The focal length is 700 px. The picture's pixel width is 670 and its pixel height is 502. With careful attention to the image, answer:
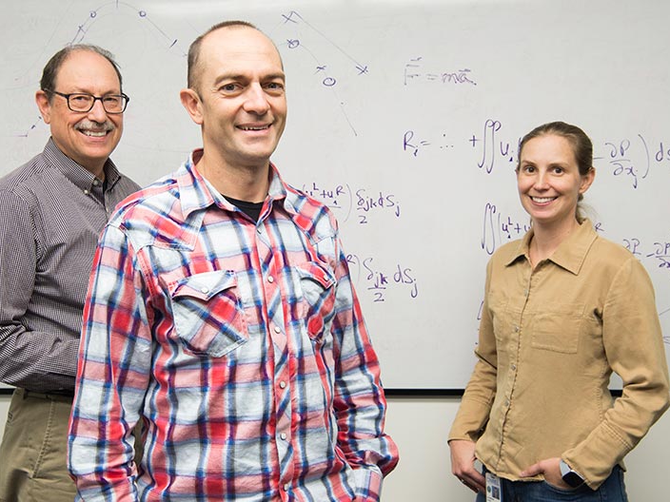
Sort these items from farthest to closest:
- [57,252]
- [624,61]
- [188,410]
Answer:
[624,61] → [57,252] → [188,410]

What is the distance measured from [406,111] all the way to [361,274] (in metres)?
0.53

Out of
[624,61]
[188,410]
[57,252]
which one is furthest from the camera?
[624,61]

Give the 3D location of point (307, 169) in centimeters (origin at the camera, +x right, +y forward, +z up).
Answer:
(-9, 221, 26)

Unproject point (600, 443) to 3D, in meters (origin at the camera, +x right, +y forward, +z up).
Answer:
(0.59, 1.56, -0.43)

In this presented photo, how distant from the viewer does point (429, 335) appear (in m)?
2.21

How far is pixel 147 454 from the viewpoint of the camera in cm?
110

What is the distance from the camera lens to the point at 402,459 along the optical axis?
2.25 m

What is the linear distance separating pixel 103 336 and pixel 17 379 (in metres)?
0.47

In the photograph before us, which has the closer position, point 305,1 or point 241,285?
point 241,285

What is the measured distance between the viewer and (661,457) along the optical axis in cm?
219

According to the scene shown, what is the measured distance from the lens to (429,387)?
7.29 feet

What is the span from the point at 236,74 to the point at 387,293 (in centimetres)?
121

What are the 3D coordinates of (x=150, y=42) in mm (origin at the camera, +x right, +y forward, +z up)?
(-590, 2219, 669)

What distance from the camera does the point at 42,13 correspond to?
222cm

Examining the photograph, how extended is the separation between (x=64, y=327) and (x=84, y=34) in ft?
3.77

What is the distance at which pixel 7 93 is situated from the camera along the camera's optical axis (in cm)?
224

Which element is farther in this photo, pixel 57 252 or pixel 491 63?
pixel 491 63

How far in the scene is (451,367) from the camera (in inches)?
87.2

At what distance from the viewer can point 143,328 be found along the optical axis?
109cm

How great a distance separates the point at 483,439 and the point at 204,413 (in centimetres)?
95

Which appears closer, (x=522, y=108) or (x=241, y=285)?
(x=241, y=285)

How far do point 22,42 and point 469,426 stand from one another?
71.7 inches
